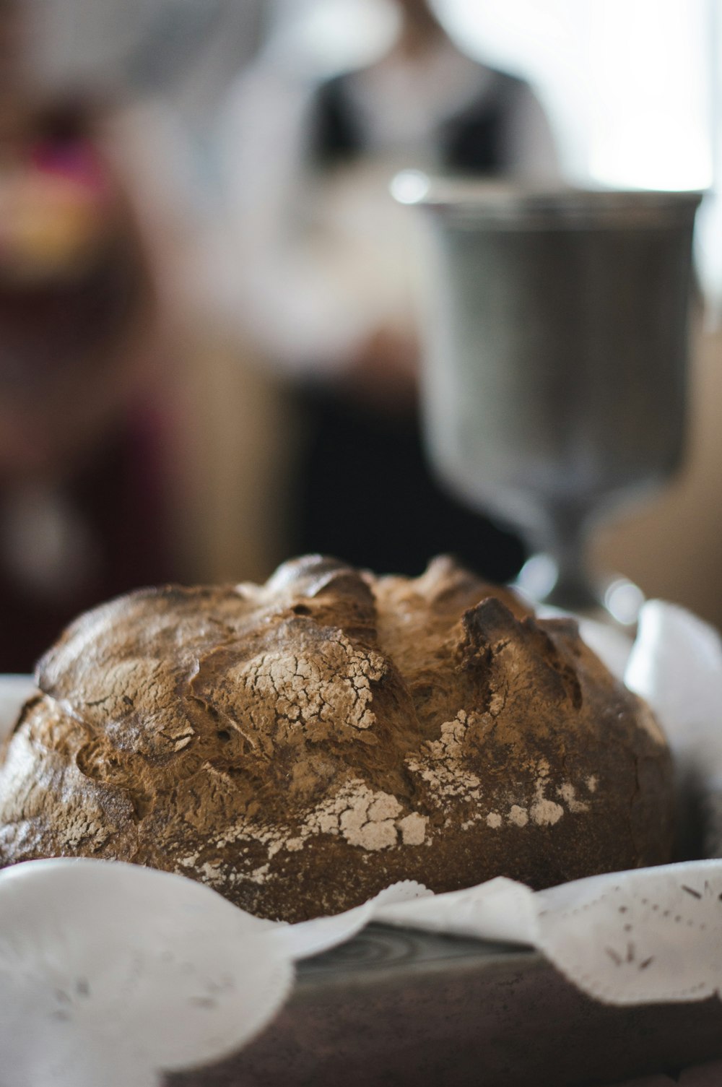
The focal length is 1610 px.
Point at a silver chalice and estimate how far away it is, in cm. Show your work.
Position in the image: (552, 357)
Edge pixels: (546, 195), (569, 609)
Apparent size = sqrt((569 - 546)**2 + (609 - 195)**2) = 415 px
Actual size ~ 14.4 cm
Distance from the camera = focal length * actual size / apparent size = 1610 * 14.4 / 415 = 55.9 cm
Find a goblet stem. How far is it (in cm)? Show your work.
Position in the image: (561, 564)
Edge pixels: (558, 507), (564, 610)
Apparent size = sqrt((564 - 558)**2 + (610 - 507)**2) = 103 px
Actual size ~ 3.7 cm
Distance from the camera = focal length * actual size / apparent size = 1610 * 3.7 / 103 = 57.8 cm
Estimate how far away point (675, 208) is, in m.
0.54
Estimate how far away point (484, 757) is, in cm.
41.6
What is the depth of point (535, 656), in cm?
42.8
